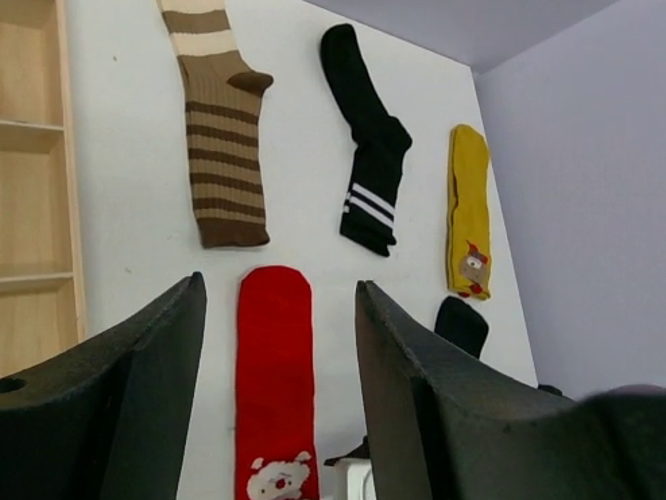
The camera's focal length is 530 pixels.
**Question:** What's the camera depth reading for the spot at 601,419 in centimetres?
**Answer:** 3.7

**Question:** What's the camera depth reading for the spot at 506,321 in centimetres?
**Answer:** 78.4

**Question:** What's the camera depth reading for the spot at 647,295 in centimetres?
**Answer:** 73.2

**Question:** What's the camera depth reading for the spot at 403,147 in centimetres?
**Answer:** 68.7

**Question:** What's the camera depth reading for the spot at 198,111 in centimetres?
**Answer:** 50.0

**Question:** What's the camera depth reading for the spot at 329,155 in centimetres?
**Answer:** 61.5

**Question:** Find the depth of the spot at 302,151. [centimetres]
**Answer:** 58.9

